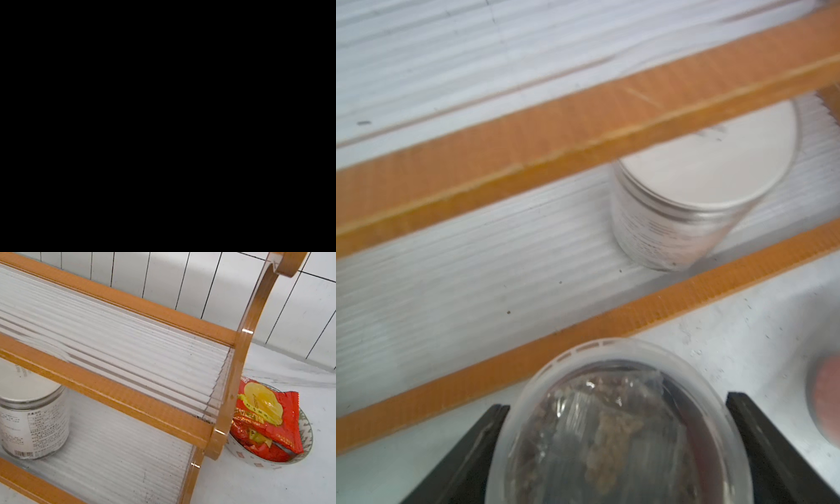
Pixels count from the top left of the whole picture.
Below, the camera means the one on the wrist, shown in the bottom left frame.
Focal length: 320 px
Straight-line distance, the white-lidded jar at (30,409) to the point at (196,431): sixteen centimetres.
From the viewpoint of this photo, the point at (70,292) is thirty-six centimetres away.
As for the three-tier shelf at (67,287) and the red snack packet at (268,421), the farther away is the red snack packet.
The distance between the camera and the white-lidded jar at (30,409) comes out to thirty centimetres.
